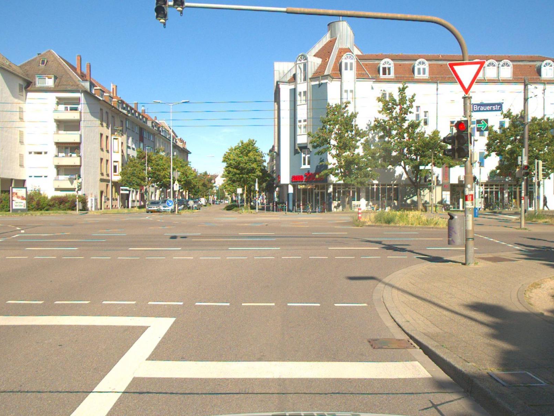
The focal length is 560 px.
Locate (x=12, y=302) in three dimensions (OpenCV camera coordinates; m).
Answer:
(-3.90, 1.32, 8.34)

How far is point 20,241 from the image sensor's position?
20146 millimetres

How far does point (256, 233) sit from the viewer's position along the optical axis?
2299cm

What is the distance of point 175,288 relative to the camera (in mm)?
9711

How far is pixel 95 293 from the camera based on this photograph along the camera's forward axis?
30.0 feet

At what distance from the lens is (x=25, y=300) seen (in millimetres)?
8522

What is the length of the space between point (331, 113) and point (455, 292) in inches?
1732

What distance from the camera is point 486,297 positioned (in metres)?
8.61

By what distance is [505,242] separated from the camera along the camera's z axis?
61.0ft

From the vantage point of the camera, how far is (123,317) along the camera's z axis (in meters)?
7.40

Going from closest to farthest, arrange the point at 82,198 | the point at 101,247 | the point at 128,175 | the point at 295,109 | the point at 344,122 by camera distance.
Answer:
1. the point at 101,247
2. the point at 344,122
3. the point at 295,109
4. the point at 82,198
5. the point at 128,175

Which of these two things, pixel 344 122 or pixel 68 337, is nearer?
pixel 68 337

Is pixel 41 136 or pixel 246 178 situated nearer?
pixel 41 136

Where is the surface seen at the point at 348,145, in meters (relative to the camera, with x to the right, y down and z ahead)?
(6.70, -5.58, 51.93)

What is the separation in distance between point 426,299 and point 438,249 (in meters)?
7.84

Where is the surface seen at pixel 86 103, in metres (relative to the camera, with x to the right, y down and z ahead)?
(-23.52, -12.31, 69.52)

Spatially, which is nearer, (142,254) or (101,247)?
(142,254)

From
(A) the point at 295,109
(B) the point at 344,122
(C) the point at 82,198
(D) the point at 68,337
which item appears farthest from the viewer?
(C) the point at 82,198

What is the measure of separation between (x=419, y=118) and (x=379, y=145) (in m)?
5.35

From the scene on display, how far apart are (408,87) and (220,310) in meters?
58.0

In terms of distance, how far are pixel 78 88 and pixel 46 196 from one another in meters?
13.9

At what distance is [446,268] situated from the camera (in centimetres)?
1193

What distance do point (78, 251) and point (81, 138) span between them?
55.7 m
